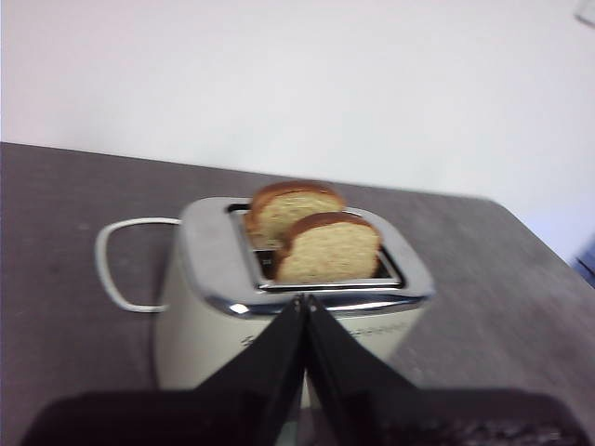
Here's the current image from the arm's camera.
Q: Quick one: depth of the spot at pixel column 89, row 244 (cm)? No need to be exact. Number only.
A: 57
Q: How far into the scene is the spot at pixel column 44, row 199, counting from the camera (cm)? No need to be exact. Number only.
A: 61
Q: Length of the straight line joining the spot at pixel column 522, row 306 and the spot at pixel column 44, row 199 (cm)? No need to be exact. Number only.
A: 83
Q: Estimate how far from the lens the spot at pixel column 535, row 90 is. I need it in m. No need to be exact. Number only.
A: 0.99
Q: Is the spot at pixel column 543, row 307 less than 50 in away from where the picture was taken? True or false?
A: true
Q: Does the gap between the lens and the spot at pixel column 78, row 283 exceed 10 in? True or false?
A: true
